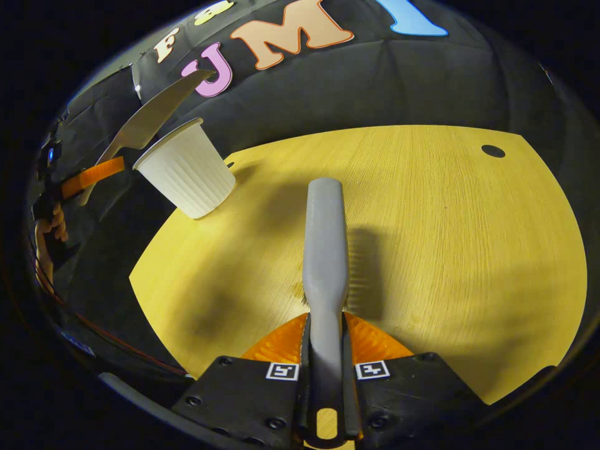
Q: Distance, pixel (475, 203) to the small grey broom at (324, 244), in cm? Roughly is fine.
A: 20
Q: Need to know if pixel (385, 339) is further from the camera than the small grey broom at (324, 244).
A: No
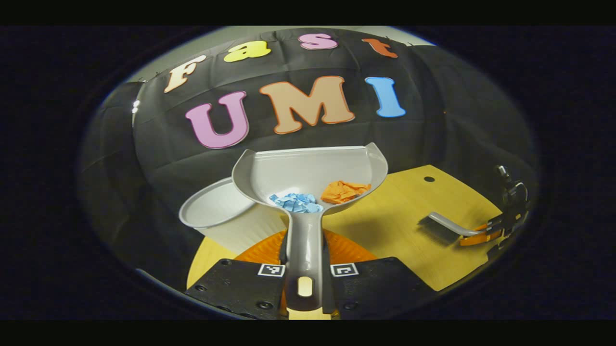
Q: Distance, pixel (272, 286) to pixel (339, 275), in cm? Roughly is fine.
A: 3
Q: Need to know if pixel (272, 286) is further from the camera than pixel (333, 259).
A: No
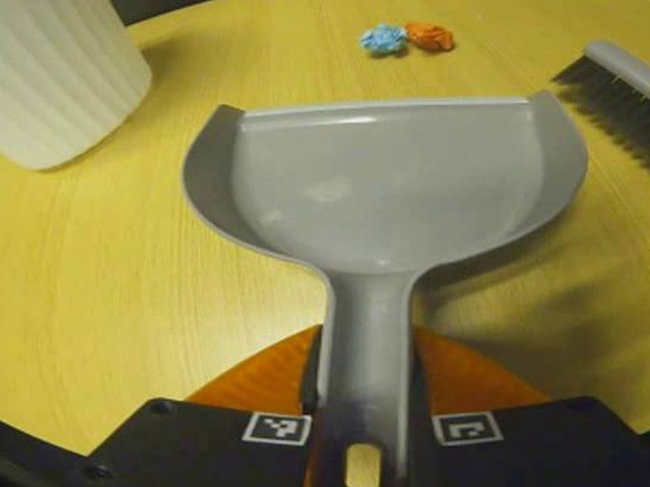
Q: Distance, the trash at (407, 38) to the dustpan at (383, 180), in cm? Roughly is fine.
A: 19
Q: Need to know if pixel (577, 361) is further from the camera than the bench at (84, 299).
A: No
